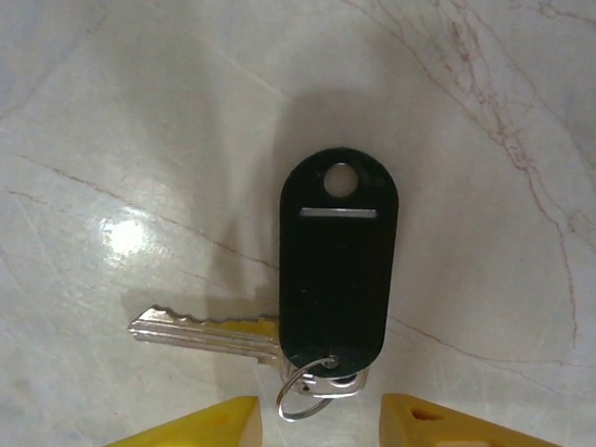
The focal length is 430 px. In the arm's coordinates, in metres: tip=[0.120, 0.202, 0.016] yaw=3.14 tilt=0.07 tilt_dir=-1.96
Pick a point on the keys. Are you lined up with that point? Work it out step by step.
Keys: pixel (339, 256)
Where the gripper would land: (319, 404)
Offset right in the picture: about 0.004 m
Offset up in the picture: about 0.038 m
Picture right, in the arm's axes = (cos(yaw), sin(yaw)) = (cos(3.14), sin(3.14)) = (-1.000, 0.002)
Picture up, in the arm's axes = (-sin(yaw), cos(yaw)) = (-0.002, -1.000)
Move = offset right * picture right + offset up * picture up = 0.004 * (-1.000, 0.002) + 0.038 * (-0.002, -1.000) = (-0.004, -0.038) m
Goal = tip + move = (0.120, 0.202) + (-0.004, -0.038) = (0.116, 0.164) m
Length of the move = sqrt((-0.004)^2 + (-0.038)^2) = 0.038 m
Lined up (within 0.02 m)? 0.038 >= 0.02, so no
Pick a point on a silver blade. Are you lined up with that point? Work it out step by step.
Silver blade: pixel (205, 330)
Where the gripper would land: (319, 404)
Offset right in the picture: about -0.024 m
Offset up in the picture: about 0.019 m
Picture right, in the arm's axes = (cos(yaw), sin(yaw)) = (cos(3.14), sin(3.14)) = (-1.000, 0.002)
Picture up, in the arm's axes = (-sin(yaw), cos(yaw)) = (-0.002, -1.000)
Move = offset right * picture right + offset up * picture up = -0.024 * (-1.000, 0.002) + 0.019 * (-0.002, -1.000) = (0.024, -0.019) m
Goal = tip + move = (0.120, 0.202) + (0.024, -0.019) = (0.144, 0.183) m
Length of the move = sqrt(0.024^2 + (-0.019)^2) = 0.031 m
Lined up (within 0.02 m)? 0.031 >= 0.02, so no
